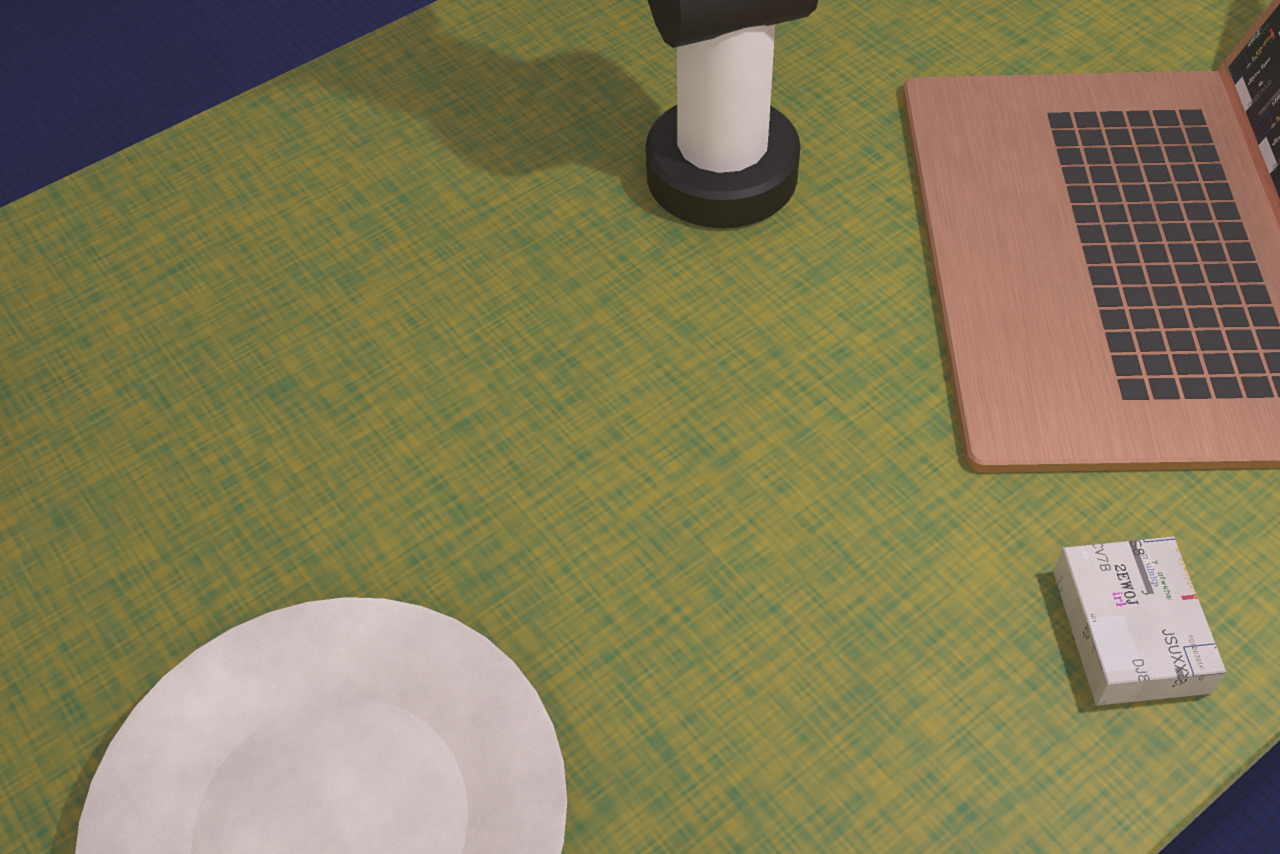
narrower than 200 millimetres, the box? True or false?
True
